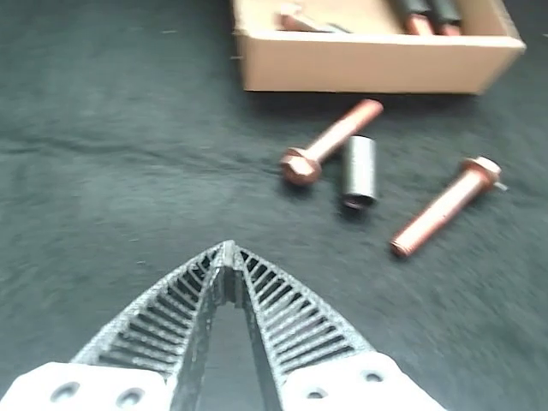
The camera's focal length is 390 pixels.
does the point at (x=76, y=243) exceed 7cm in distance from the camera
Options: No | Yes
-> Yes
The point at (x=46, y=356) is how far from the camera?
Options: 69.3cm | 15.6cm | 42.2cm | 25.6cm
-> 15.6cm
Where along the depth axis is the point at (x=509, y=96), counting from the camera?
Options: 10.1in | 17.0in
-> 10.1in
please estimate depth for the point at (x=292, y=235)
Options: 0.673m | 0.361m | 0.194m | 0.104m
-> 0.194m
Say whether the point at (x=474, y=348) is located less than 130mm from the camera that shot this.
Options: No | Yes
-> No
